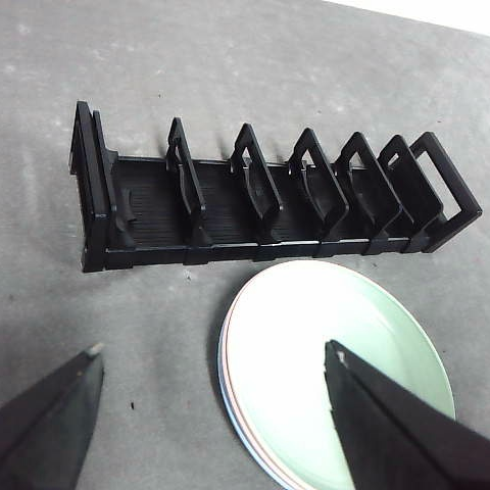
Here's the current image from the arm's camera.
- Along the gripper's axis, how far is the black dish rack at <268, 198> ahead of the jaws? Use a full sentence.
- Only counting the approach direction, the black dish rack at <268, 198> is forward of the fingertip plane by 291 millimetres.
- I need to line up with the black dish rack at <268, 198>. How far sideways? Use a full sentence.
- I need to move sideways to line up with the black dish rack at <268, 198>, and the move is 46 millimetres to the right.
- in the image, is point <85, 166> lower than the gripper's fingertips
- No.
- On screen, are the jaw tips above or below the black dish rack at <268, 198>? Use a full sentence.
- In the shot, the jaw tips are below the black dish rack at <268, 198>.
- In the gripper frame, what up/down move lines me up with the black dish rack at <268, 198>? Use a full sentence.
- For the arm to point straight at the black dish rack at <268, 198>, its up/down shift in the tool frame is 33 millimetres down.
